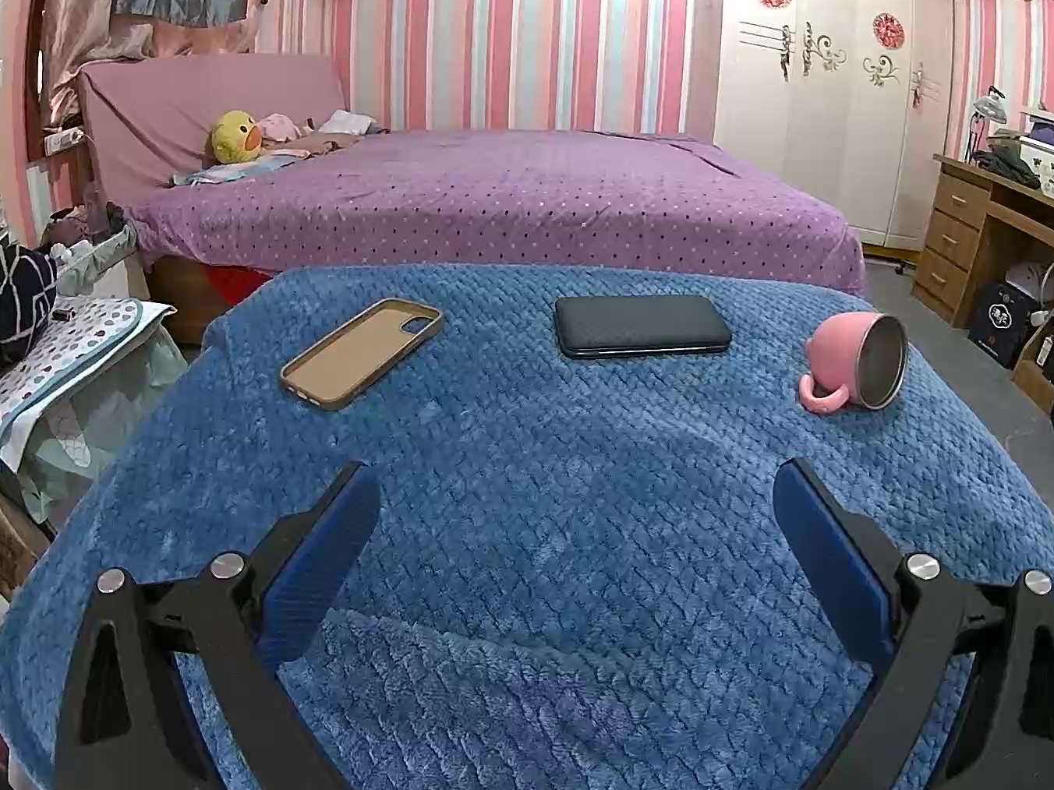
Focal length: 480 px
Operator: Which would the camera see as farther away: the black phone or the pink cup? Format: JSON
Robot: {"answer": "black phone"}
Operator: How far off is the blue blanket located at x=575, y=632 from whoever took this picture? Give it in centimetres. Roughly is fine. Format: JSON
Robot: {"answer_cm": 19}
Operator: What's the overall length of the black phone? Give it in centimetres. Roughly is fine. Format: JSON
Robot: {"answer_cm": 16}
